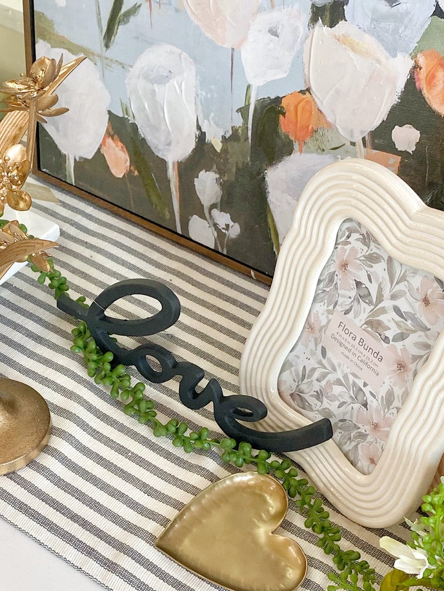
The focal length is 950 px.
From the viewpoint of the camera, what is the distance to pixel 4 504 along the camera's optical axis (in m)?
0.75

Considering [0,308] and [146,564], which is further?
[0,308]

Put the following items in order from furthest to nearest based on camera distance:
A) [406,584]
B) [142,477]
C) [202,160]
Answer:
[202,160] > [142,477] > [406,584]

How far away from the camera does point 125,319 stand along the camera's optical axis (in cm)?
86

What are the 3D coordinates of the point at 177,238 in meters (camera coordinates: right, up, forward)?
(-0.05, 0.06, 0.98)

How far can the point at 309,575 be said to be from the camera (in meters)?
0.71

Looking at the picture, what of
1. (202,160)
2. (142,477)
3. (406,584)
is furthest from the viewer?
(202,160)

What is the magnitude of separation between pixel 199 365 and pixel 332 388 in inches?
6.0

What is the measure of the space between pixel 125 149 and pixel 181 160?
0.24ft

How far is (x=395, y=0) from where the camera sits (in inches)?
28.4

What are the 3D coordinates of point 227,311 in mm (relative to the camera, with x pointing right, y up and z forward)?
(5, -16, 914)

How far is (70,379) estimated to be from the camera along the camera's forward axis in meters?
0.84

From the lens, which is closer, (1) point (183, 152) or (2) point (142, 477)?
(2) point (142, 477)

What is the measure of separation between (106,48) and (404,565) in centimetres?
56

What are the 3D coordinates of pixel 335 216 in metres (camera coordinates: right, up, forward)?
(0.08, 0.06, 0.72)

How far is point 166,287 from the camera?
0.75 m

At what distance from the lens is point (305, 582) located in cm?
71

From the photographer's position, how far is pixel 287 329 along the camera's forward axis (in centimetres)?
77

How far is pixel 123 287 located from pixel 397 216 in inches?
9.1

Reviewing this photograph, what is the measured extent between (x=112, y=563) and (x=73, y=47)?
1.68ft

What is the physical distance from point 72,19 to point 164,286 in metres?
0.33

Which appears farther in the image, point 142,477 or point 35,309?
point 35,309

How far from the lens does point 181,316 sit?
0.91 m
